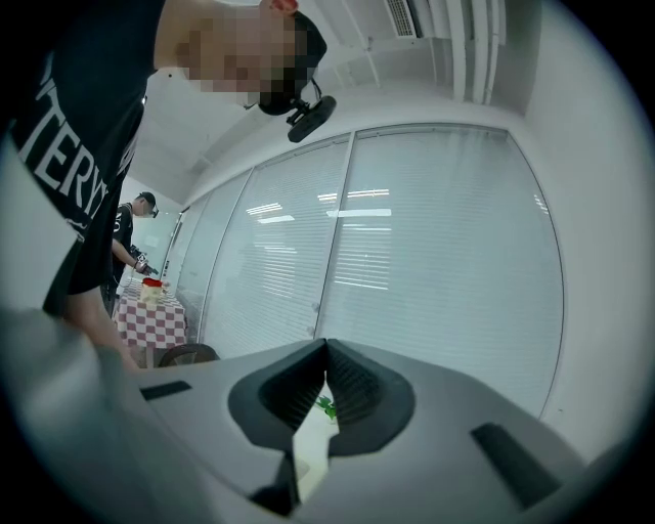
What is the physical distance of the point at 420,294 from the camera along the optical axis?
0.52 meters

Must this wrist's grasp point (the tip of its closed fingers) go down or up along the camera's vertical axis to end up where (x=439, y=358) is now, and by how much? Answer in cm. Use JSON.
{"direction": "down", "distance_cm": 29.2}

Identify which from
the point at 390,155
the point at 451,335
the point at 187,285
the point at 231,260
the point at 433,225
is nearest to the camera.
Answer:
the point at 451,335

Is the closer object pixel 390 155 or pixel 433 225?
pixel 433 225

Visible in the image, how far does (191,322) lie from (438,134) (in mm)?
2420

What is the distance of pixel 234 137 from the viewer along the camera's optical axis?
182.1 cm

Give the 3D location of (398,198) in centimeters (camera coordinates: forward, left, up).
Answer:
(66.6, -33.2, 29.8)

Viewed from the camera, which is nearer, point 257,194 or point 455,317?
point 455,317

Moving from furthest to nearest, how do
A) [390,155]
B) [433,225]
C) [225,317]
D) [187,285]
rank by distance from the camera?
[187,285]
[225,317]
[390,155]
[433,225]

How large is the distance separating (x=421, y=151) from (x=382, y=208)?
44.6 cm

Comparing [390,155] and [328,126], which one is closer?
[390,155]

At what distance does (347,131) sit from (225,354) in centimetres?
176.4

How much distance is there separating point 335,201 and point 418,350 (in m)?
0.78

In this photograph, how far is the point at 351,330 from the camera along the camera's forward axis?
0.59 metres

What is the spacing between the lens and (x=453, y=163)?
0.58 metres

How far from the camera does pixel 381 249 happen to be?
2.083ft

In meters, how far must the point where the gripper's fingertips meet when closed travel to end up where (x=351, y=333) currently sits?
0.54

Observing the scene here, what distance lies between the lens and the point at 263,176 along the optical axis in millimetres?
1211

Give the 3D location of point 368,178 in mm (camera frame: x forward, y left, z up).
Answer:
(767, -219, 447)

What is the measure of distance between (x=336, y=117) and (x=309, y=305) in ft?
4.86

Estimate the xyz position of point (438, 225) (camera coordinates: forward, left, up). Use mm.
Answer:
(554, -455, 146)

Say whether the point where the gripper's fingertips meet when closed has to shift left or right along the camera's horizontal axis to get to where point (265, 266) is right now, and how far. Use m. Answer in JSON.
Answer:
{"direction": "left", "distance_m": 0.363}

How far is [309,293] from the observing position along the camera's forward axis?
0.71 meters

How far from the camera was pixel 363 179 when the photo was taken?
0.78m

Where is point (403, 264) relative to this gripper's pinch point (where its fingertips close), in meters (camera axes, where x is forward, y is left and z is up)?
(0.471, -0.305, 0.039)

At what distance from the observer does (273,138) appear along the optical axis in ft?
4.44

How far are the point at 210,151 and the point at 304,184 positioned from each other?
2.63 m
